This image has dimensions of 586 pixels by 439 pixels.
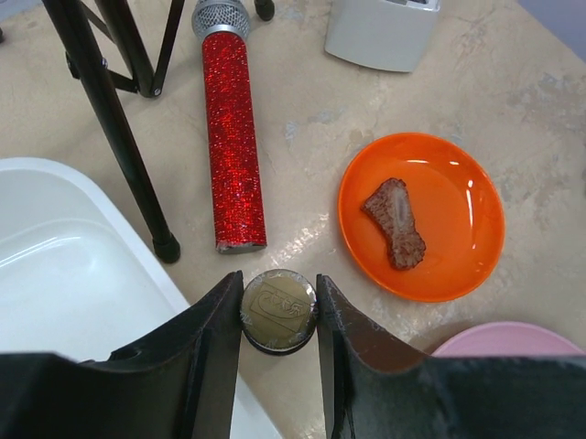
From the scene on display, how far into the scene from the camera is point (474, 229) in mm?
320

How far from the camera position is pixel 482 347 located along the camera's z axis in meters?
0.290

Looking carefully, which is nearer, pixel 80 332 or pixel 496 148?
pixel 80 332

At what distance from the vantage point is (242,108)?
0.951ft

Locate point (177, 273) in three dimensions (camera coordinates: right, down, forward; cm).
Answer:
(-9.6, 4.1, 28.2)

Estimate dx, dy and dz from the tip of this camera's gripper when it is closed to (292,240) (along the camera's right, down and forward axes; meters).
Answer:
(0.003, -0.009, 0.154)

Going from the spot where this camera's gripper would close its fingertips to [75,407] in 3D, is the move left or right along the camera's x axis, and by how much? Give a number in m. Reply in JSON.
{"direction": "left", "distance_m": 0.017}

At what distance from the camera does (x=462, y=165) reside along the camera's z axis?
1.076 feet

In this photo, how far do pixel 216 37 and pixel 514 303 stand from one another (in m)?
0.346

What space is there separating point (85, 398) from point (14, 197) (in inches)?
9.66

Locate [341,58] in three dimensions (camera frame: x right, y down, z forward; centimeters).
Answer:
(4.2, -16.1, 34.7)

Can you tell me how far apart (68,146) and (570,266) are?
46.3 cm

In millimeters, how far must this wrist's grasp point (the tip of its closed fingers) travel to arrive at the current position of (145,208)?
126

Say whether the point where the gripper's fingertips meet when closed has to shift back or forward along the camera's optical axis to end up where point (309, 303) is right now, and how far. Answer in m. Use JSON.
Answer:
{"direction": "back", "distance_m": 0.022}

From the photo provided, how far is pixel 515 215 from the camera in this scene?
13.30 inches

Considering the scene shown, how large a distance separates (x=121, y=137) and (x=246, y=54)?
0.566 ft

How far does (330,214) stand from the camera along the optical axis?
1.026 feet

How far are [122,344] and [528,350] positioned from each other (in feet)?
1.060

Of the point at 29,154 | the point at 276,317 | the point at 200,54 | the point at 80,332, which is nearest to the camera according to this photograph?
the point at 276,317

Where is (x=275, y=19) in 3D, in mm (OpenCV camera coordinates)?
(-24, -206, 359)

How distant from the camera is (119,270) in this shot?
27.4cm

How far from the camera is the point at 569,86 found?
1.278ft

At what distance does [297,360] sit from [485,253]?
18.5 cm

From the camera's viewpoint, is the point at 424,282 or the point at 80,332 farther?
the point at 424,282

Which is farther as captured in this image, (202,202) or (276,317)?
(202,202)

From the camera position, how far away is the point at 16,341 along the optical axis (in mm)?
253

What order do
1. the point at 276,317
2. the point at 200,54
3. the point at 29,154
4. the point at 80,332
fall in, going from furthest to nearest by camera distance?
the point at 200,54 → the point at 29,154 → the point at 80,332 → the point at 276,317
